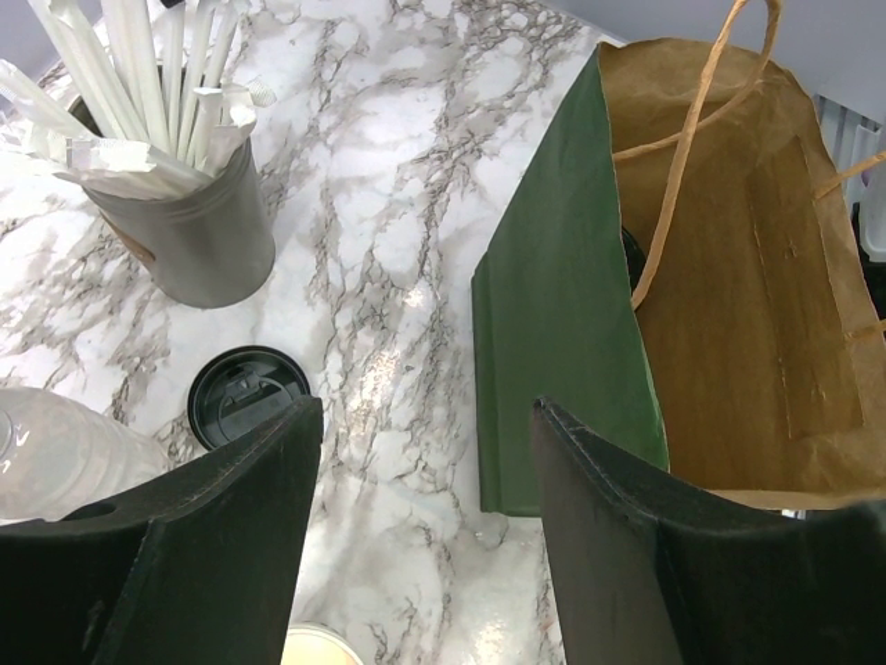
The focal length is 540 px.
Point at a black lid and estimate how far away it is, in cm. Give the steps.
Position in the image: (251, 384)
Edge pixels: (189, 421), (291, 358)
Size in the image = √((291 - 189)² + (421 - 358)²) = 120 px
True size ≈ 8.8 cm
Distance from the camera = focal length × true size / size in the image = 540 × 8.8 / 120 = 39.6 cm
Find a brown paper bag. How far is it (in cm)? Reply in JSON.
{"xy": [757, 317], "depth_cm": 29.4}
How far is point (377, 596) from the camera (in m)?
0.406
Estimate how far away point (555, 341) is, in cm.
28.7
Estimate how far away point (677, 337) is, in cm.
35.8
